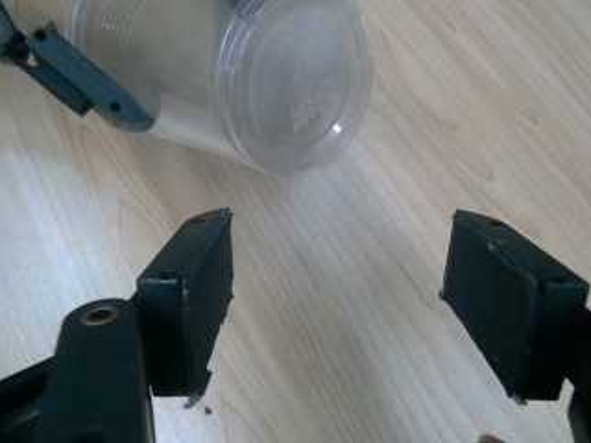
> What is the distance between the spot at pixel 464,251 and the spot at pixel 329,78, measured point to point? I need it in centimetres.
about 5.4 centimetres
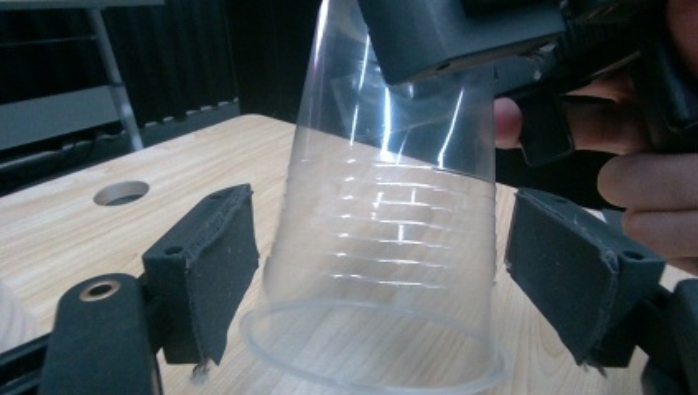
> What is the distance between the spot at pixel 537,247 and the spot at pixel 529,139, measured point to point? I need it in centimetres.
about 6.4 centimetres
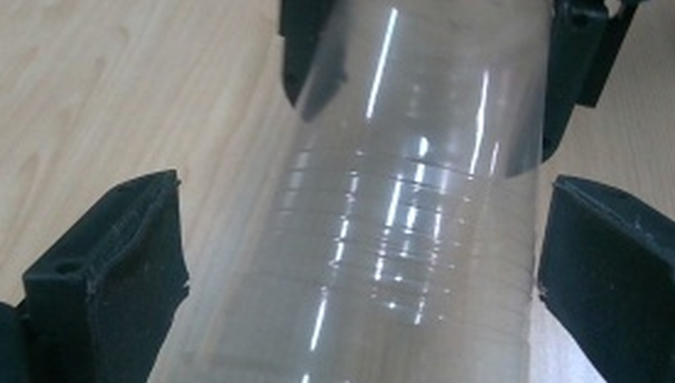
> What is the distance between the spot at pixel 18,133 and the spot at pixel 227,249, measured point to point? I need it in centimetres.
about 16.3 centimetres
